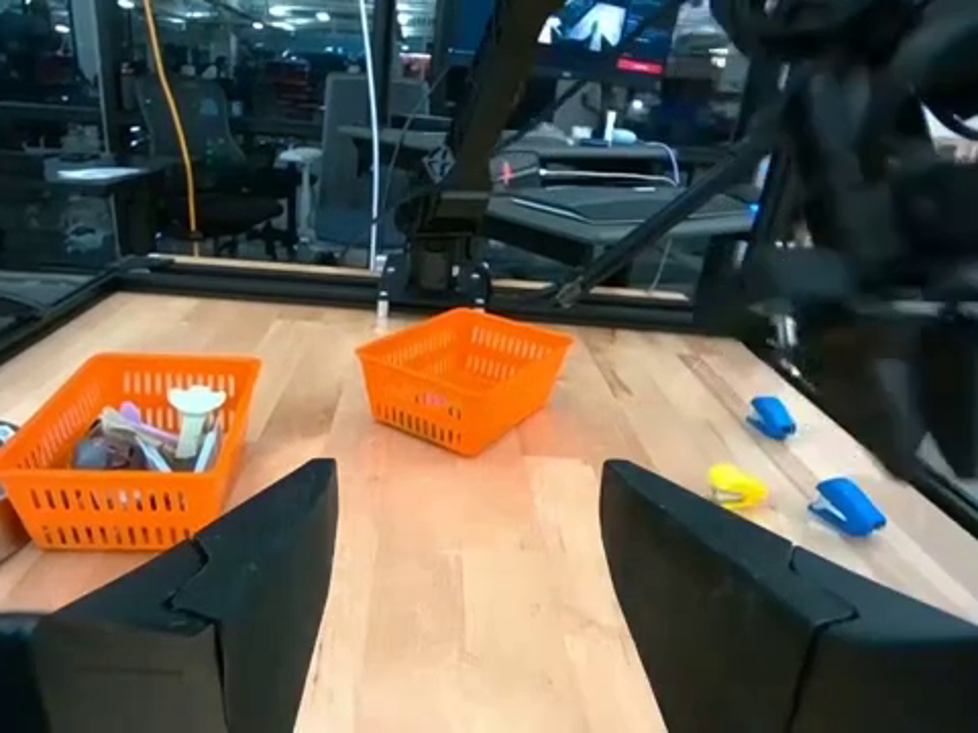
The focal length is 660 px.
Query: If the robot was trying to centre the blue stapler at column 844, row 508, did its aim overshoot to the left?
Options: no | yes
Result: yes
Query: Sharing only one half of the picture, left or right, which half would mostly leave out the orange basket at column 88, row 510?
Options: right | left
Result: right
Query: Which direction, left or right, in the camera's frame, would you tell someone to slide the blue stapler so it sits level with the gripper side to side?
Options: left | right
Result: left
Query: Does dragging the orange basket at column 88, row 510 leftward take it away from the middle of the image?
Options: no | yes
Result: yes
